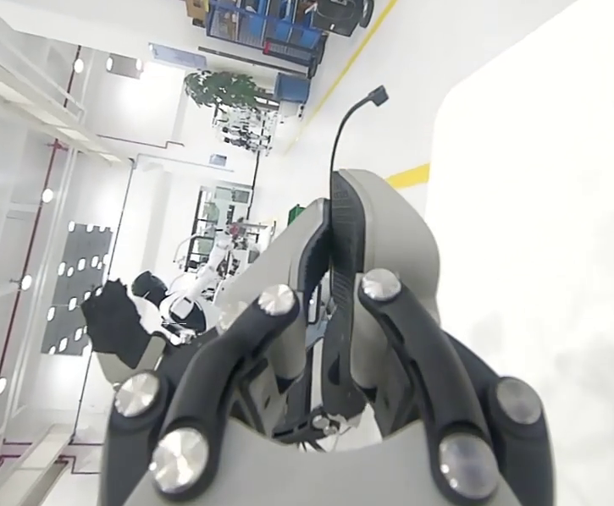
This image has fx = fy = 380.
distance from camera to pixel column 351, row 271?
0.4 feet

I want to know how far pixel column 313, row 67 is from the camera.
16.2 feet

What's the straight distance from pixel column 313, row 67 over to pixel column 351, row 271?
18.1 feet

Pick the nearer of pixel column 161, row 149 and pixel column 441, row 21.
pixel column 441, row 21

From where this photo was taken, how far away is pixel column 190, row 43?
14.3 feet

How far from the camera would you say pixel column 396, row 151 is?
7.2 feet

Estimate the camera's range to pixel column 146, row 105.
22.2 feet

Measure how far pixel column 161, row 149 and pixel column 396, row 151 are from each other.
19.3 feet

